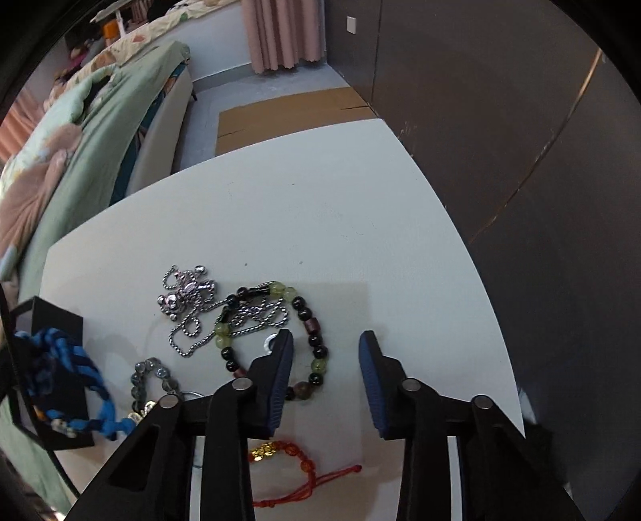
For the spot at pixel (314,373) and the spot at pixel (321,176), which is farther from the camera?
The spot at pixel (321,176).
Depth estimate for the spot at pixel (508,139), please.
Approximately 33.1 cm.
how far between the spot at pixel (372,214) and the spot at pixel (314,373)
Approximately 10.1 cm.
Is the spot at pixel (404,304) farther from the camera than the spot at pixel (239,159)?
No.
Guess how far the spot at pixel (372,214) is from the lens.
Approximately 15.2 cm.
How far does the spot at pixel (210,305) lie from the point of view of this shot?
Approximately 13.6 cm.
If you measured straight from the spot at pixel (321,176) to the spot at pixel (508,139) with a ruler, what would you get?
Approximately 45.0 cm.
